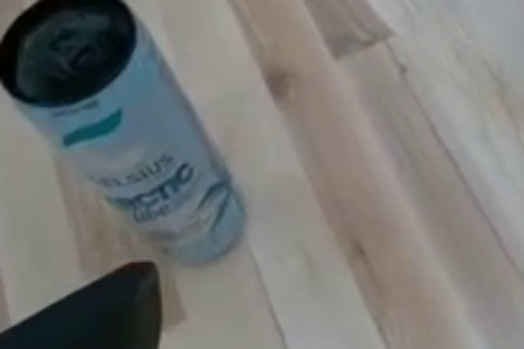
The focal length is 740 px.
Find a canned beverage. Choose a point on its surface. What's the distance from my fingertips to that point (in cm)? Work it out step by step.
Where the fingertips would meet: at (440, 302), depth: about 10.9 cm
Canned beverage: at (87, 78), depth: about 28.0 cm
Forward = object depth - fingertip depth = 28.0 - 10.9 = 17.1 cm
Right of the fingertips: about -11.8 cm
Down from the fingertips: about -5.6 cm
Distance = sqrt(forward^2 + right^2 + down^2) = sqrt(17.1^2 + (-11.8)^2 + (-5.6)^2) = 21.5 cm
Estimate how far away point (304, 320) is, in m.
0.376
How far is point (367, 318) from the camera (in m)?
0.373
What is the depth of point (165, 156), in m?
0.312
